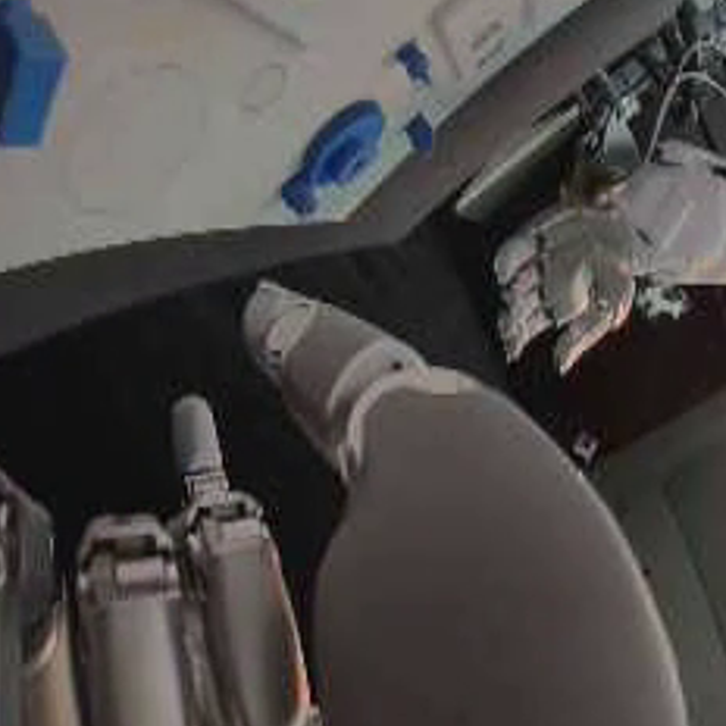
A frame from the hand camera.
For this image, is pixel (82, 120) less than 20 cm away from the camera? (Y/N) Y
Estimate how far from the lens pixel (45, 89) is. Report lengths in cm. 7 cm
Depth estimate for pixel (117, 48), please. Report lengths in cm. 11 cm
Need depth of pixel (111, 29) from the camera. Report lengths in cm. 10 cm
